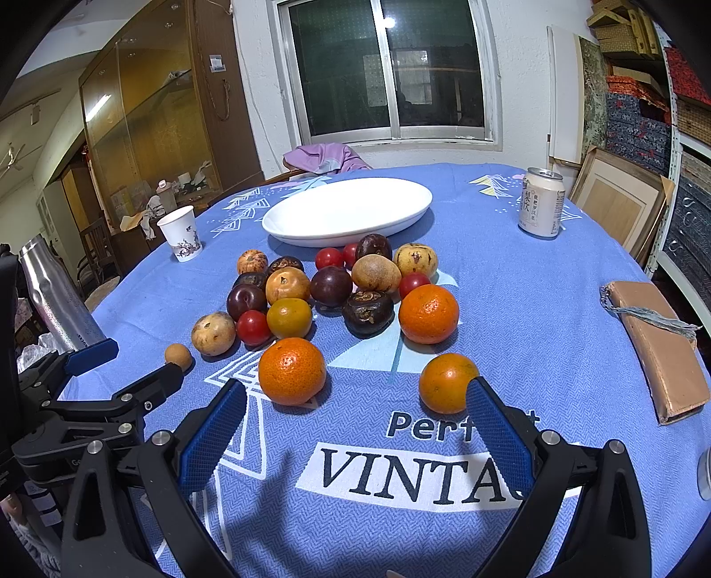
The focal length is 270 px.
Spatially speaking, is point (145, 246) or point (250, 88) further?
point (145, 246)

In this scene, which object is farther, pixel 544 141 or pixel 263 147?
pixel 263 147

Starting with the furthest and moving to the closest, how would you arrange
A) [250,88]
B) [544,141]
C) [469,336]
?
1. [250,88]
2. [544,141]
3. [469,336]

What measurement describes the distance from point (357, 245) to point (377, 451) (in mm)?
214

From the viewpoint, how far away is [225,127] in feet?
3.501

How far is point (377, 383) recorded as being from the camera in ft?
0.609

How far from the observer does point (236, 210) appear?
585 mm

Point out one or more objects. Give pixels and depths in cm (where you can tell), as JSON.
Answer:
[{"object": "small orange", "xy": [444, 383], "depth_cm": 14.4}, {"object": "tan pouch", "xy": [657, 346]}]

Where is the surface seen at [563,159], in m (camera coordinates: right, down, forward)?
(1.137, -0.793, 1.034)

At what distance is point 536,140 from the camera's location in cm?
104.9

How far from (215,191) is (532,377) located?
144.6 centimetres

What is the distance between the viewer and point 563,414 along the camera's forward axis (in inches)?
5.25

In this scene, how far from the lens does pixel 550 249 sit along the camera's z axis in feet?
0.951

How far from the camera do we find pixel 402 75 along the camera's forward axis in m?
1.094

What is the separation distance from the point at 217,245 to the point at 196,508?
42.5cm

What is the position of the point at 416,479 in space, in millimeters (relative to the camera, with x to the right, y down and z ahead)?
(32, 97, 125)

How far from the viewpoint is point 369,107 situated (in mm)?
1279

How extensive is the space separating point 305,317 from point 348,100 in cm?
158.7
